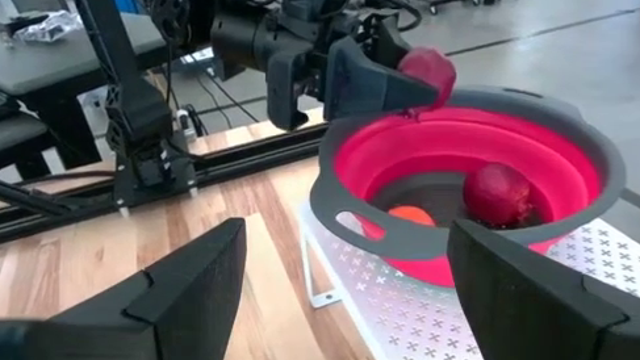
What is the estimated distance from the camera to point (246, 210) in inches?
24.82

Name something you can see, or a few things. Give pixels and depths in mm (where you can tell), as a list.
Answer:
- small orange (410, 216)
- dark red fruit (501, 193): 337 mm
- red bowl (546, 141): 344 mm

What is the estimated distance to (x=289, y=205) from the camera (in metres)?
0.633

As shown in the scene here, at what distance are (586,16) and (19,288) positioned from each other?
4.730 metres

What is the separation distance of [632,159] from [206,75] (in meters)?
3.004

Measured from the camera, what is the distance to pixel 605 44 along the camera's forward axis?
3.371 metres

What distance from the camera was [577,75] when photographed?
293.5 centimetres

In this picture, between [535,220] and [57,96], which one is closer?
[535,220]

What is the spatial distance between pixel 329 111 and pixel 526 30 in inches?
160.67

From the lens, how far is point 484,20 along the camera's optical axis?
13.487ft

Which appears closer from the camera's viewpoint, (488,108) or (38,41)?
(488,108)

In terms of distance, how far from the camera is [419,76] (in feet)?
1.007

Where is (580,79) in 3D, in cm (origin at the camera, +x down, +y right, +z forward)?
(-68.0, 175.4, 287.5)

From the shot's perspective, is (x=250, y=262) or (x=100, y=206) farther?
(x=100, y=206)

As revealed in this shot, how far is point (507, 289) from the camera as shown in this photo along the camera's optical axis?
3.19 inches

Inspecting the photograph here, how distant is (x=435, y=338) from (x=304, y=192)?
40.0cm

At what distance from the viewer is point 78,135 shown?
0.862 meters

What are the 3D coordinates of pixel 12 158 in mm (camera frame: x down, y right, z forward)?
(-41, -577, 772)
